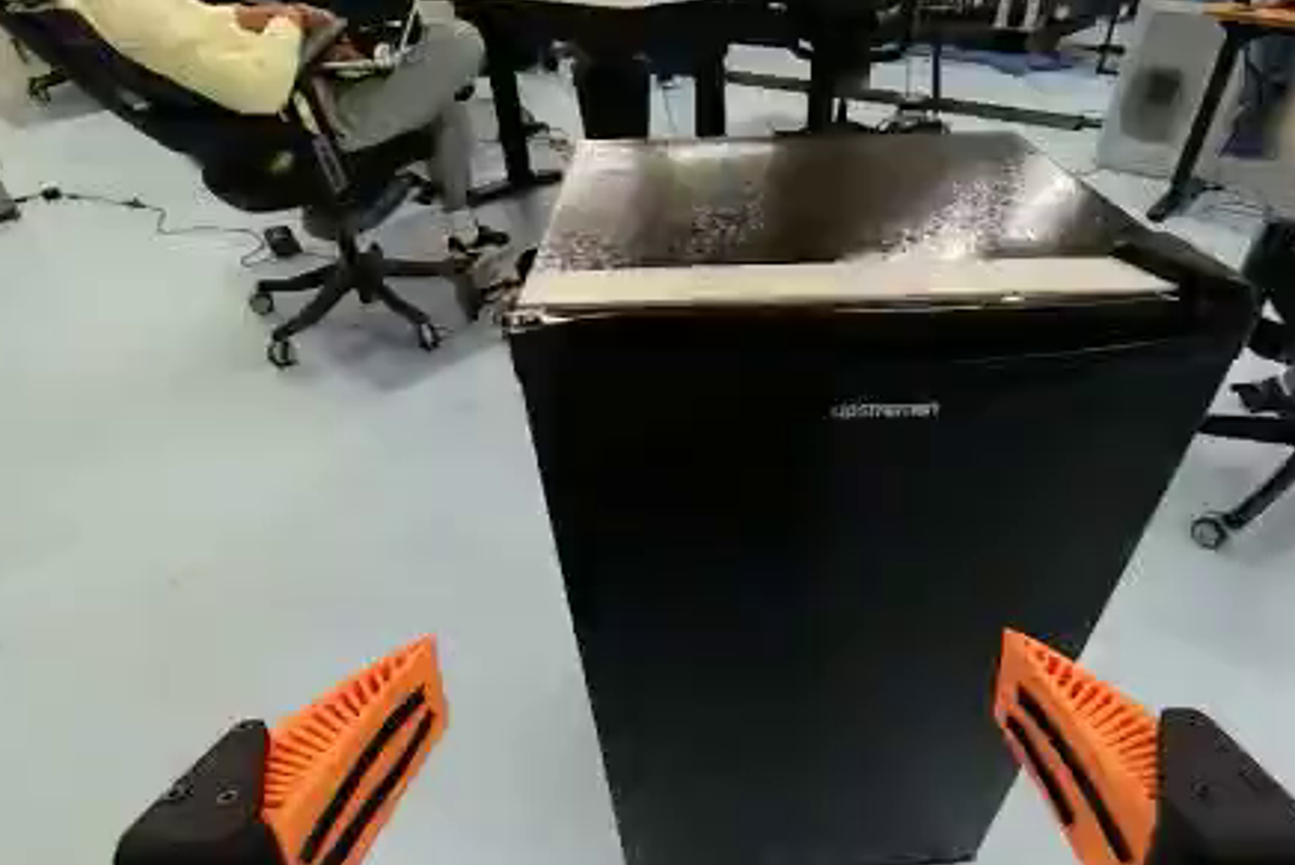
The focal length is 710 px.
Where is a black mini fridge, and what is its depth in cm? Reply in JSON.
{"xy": [865, 393], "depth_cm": 45.9}
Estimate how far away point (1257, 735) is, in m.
1.087
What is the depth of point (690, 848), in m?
0.856
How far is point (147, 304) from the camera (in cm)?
234.4
